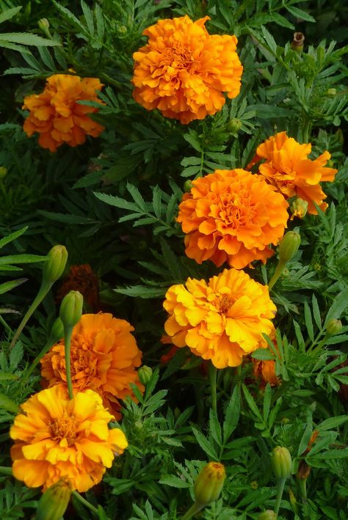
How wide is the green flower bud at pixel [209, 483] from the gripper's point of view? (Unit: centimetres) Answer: 1.1
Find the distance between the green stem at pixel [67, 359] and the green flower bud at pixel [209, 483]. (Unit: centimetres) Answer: 9.6
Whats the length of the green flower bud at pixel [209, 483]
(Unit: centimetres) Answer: 1.9
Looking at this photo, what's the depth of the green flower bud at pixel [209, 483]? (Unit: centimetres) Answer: 46.0
